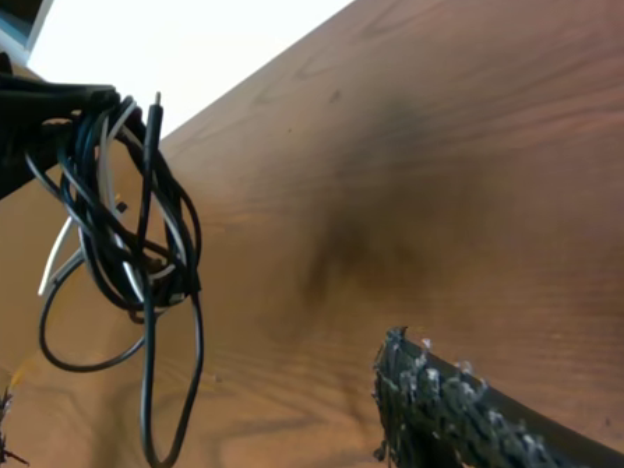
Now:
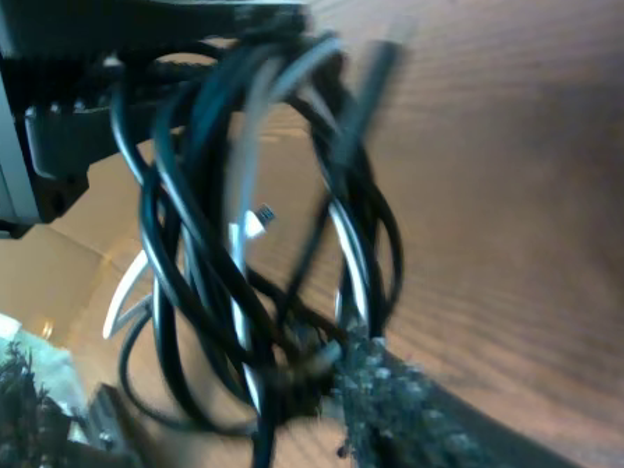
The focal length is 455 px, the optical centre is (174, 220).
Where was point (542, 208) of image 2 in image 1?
[346, 276]
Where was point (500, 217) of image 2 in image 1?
[322, 286]
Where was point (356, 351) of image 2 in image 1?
on the gripper
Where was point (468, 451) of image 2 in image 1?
on the gripper
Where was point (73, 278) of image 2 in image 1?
out of view
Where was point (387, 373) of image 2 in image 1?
on the gripper
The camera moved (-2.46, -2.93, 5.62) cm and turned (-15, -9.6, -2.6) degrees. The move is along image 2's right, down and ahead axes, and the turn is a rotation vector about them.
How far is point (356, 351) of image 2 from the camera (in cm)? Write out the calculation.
Match in image 1: it moves with the camera, so can't triangulate
Depth ≈ 8.6 cm
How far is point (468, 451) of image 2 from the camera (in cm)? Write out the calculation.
Match in image 1: it moves with the camera, so can't triangulate
Depth ≈ 5.5 cm
